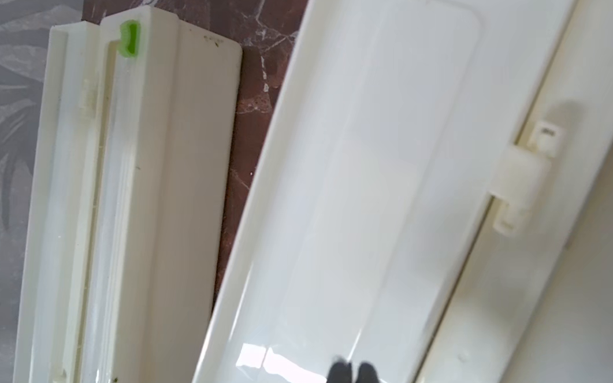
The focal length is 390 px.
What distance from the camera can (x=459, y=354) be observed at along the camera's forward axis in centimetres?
11.1

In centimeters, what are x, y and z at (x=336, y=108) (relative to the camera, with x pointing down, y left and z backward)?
(-2.7, -1.1, -13.2)

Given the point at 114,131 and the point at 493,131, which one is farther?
the point at 114,131

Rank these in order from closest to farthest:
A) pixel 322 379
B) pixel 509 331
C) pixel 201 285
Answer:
pixel 509 331 → pixel 322 379 → pixel 201 285

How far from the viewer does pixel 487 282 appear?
0.339ft

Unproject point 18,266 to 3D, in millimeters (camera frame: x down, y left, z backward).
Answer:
(107, 452, -686)

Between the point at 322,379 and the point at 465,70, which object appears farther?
the point at 322,379

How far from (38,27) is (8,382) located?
540mm

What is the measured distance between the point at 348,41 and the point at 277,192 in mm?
56

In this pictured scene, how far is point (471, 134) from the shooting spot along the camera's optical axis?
0.109 m

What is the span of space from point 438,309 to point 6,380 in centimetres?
84.1

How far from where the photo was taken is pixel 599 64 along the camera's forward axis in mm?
81

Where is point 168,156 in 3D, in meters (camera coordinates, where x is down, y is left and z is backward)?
(-0.024, 0.094, -0.282)

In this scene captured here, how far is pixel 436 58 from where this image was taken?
0.369 ft

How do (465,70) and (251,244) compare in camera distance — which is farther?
(251,244)

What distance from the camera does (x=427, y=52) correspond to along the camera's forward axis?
0.374 feet

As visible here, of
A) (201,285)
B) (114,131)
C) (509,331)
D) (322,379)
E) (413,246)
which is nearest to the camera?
(509,331)

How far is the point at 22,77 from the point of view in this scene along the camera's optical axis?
617 millimetres

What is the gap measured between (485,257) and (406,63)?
0.059 metres

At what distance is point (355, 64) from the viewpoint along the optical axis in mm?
126

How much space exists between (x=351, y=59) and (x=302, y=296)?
8.3cm

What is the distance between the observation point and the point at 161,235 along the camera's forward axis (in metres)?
0.289

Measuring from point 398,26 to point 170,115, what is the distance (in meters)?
0.200
